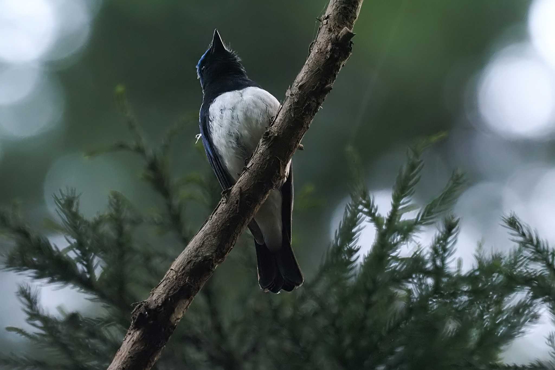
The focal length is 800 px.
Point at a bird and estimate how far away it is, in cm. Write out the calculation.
Pixel: (236, 146)
Edge pixels: (214, 31), (287, 290)
Size in pixels = sqrt((287 - 214)^2 + (290 - 31)^2) = 269 px
Real size: about 15.0 cm
Depth = focal length * real size / size in pixels = 800 * 15.0 / 269 = 44.6 cm
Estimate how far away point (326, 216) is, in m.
0.528
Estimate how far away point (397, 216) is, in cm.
36.7
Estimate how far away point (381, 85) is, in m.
0.601
